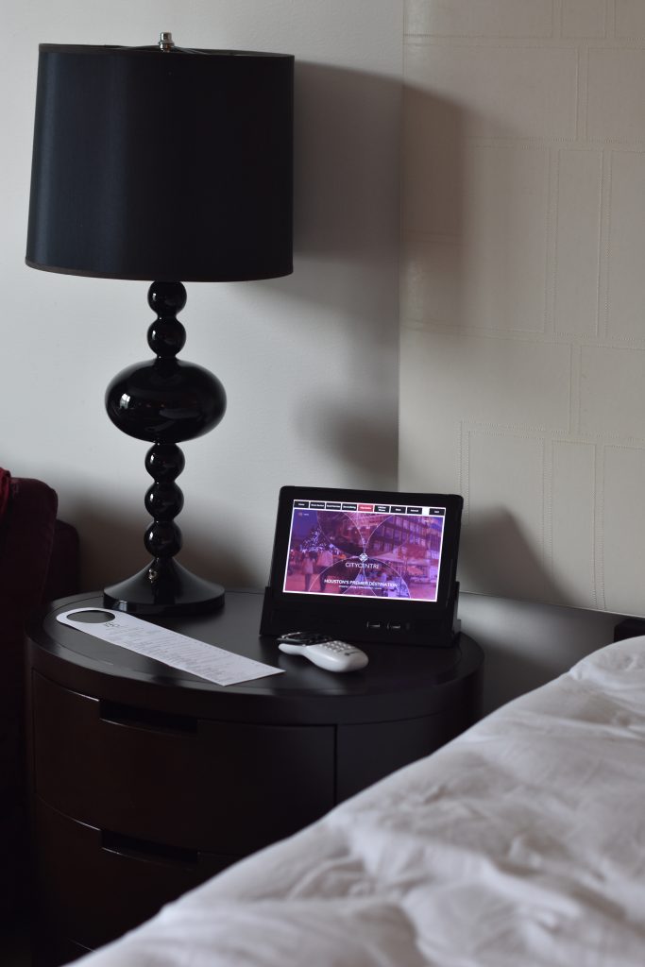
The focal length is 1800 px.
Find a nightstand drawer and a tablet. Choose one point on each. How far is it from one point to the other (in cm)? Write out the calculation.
Nightstand drawer: at (177, 773), depth ≈ 222.6 cm
Tablet: at (365, 566), depth ≈ 240.1 cm
Difference across the image ≈ 34.5 cm
Depth difference = 240.1 − 222.6 = 17.5 cm
Distance = √(difference across the image² + depth difference²) = √(34.5² + 17.5²) = 38.7 cm
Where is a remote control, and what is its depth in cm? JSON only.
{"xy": [323, 651], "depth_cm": 225.9}
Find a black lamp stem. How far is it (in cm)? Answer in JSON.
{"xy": [165, 421], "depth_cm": 244.9}
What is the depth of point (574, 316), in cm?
235.5
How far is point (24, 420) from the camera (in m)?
2.863
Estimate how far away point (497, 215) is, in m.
2.391
